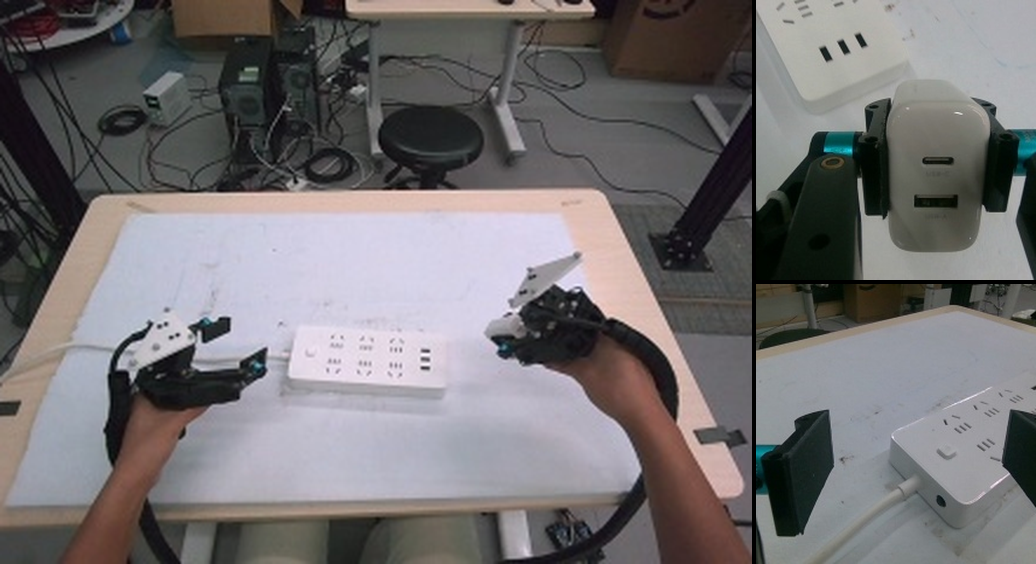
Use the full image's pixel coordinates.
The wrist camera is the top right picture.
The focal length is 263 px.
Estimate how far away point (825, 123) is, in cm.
20.5
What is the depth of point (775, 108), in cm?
20.0
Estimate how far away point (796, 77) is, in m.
0.179
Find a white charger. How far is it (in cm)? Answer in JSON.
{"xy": [935, 166], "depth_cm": 8.6}
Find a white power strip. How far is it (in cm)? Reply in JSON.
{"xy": [832, 45], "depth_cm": 18.9}
